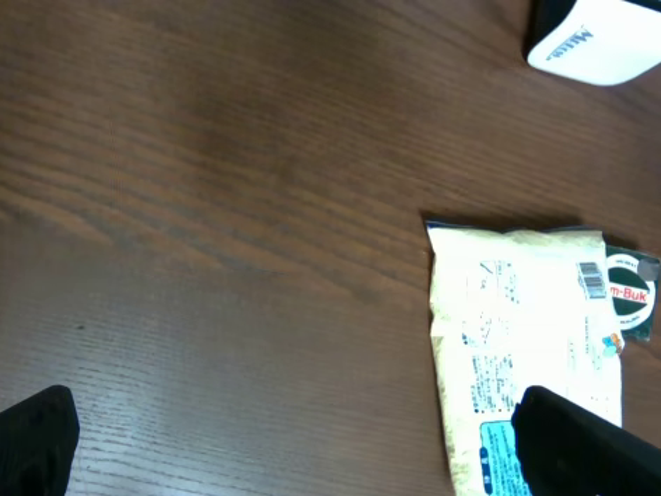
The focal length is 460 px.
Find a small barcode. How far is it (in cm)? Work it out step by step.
Location: (591, 275)
Opposite edges: (587, 262), (597, 297)
Size in pixels = √((597 - 587)² + (297 - 262)²) = 36 px
True size ≈ 2.4 cm
Depth = focal length × true size / size in pixels = 460 × 2.4 / 36 = 30.7 cm
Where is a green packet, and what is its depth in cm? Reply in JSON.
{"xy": [635, 266], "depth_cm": 33.0}
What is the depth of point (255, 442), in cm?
30.0
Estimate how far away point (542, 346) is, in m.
0.300
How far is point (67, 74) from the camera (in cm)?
27.8
